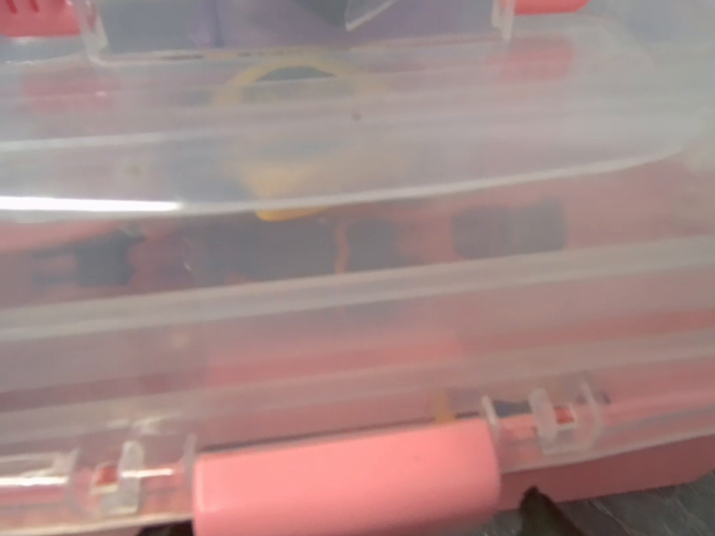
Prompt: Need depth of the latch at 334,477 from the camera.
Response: approx. 2.8 inches

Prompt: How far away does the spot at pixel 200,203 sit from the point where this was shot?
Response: approx. 3.0 inches

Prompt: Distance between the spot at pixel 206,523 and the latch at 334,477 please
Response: approx. 0.8 inches

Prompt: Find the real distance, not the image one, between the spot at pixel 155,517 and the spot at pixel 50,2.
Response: approx. 3.3 inches

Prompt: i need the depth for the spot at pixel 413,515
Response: approx. 2.8 inches

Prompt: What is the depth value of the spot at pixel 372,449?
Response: approx. 2.9 inches

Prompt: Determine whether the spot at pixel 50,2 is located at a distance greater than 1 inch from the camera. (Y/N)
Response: Y

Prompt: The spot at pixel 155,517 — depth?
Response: approx. 2.9 inches

